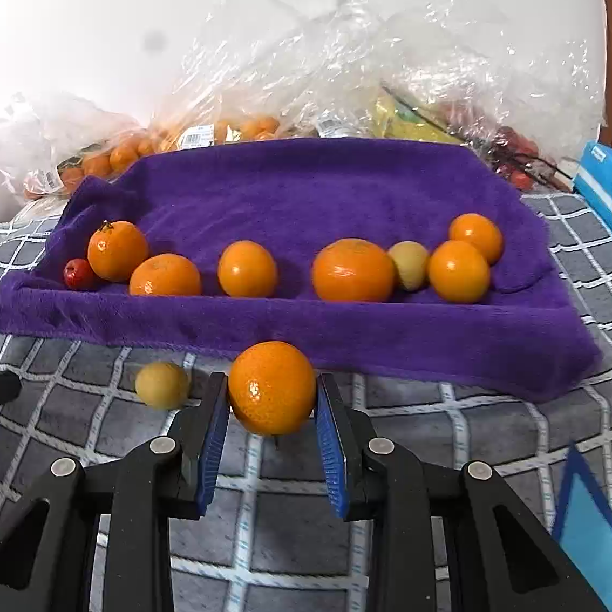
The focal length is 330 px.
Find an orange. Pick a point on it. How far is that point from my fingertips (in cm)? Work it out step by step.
Where the fingertips would meet: pixel (274, 390), depth: about 12.9 cm
Orange: pixel (272, 387), depth: about 10.2 cm
Forward = object depth - fingertip depth = 10.2 - 12.9 = -2.7 cm
Right of the fingertips: about -0.1 cm
Down from the fingertips: about -0.9 cm
Straight-line distance = sqrt(forward^2 + right^2 + down^2) = sqrt((-2.7)^2 + (-0.1)^2 + (-0.9)^2) = 2.8 cm
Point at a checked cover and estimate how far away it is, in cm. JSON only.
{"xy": [265, 513], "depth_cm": 10.9}
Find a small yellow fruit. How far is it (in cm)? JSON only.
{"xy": [162, 385], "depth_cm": 14.2}
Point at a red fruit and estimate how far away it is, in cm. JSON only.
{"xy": [80, 274], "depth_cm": 20.3}
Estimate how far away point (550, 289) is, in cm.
12.7
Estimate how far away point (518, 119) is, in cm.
25.9
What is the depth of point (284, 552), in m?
0.097
